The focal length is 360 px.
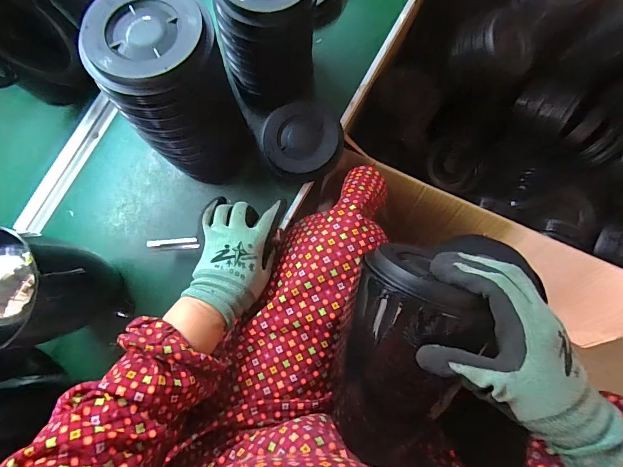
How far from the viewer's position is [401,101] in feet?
2.114

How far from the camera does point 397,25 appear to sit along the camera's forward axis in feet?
1.850

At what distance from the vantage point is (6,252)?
372mm

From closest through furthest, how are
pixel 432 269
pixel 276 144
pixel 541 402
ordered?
1. pixel 541 402
2. pixel 432 269
3. pixel 276 144

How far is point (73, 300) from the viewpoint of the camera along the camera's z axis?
1.661 feet

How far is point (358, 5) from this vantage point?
1.886 ft

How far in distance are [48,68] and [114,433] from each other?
0.533 metres

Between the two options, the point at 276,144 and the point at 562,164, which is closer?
the point at 276,144

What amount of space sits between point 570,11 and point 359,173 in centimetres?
48.4

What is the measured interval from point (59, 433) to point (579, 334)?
75.7 centimetres

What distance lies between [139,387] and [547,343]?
0.321 m

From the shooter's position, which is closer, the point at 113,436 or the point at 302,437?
the point at 113,436

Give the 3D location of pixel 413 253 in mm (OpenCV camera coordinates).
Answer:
(100, 20, 355)

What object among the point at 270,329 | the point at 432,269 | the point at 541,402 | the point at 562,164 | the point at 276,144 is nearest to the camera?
the point at 541,402

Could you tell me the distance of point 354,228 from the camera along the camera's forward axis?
41.5cm

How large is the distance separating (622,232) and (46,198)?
0.984m

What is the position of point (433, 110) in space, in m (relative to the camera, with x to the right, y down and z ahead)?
(0.232, -0.234, 0.687)

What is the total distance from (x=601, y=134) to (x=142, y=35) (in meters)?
0.746

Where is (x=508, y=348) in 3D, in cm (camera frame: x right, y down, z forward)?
(14.5, 8.5, 27.0)

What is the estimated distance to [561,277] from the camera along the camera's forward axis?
1.854ft

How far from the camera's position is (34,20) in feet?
1.615

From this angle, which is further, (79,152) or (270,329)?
(79,152)

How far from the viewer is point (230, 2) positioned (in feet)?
1.318
